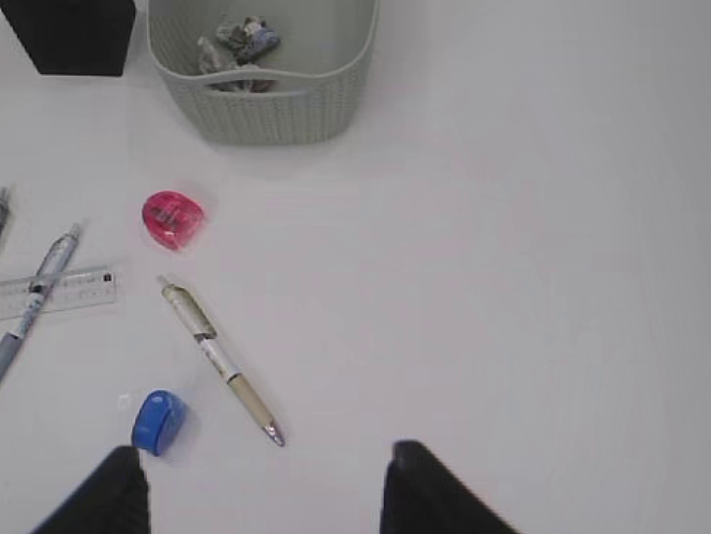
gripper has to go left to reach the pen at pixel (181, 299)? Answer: Yep
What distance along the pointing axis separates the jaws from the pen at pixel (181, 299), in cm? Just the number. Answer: 35.6
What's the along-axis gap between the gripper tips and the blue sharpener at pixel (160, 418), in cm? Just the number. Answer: 27.4
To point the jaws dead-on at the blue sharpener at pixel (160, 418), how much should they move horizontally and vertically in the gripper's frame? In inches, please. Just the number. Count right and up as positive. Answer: (-2.3, -6.5)
